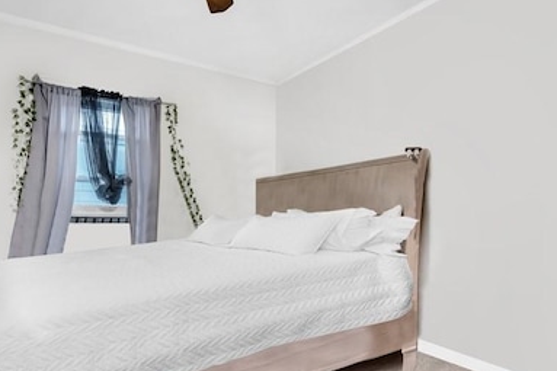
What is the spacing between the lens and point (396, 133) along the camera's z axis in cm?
277

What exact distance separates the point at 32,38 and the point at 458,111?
2.99m

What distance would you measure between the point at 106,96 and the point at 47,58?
44 cm

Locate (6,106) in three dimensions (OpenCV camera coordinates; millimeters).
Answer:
(-1864, -519, 3070)

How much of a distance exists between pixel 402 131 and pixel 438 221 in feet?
2.25

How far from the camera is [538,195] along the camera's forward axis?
1915 mm

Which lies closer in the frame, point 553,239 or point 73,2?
point 553,239

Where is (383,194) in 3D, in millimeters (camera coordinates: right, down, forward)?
(712, 68, 2621)

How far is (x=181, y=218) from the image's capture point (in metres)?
3.70

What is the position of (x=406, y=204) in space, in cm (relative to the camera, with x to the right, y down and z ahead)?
(81, 13, 244)

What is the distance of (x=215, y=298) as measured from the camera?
1.58 m

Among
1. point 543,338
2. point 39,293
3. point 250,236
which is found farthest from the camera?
point 250,236

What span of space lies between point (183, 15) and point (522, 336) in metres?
2.94

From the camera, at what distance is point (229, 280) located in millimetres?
1645

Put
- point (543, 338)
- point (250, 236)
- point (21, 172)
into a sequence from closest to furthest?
point (543, 338) < point (250, 236) < point (21, 172)

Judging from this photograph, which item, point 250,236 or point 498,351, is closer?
point 498,351

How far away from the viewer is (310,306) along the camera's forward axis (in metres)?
1.80

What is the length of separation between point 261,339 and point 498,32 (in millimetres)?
2042

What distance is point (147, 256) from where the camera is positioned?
221 cm

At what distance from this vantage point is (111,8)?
2931mm

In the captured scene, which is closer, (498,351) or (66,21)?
(498,351)

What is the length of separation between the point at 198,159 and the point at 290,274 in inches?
87.8

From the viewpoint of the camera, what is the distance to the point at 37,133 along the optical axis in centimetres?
309
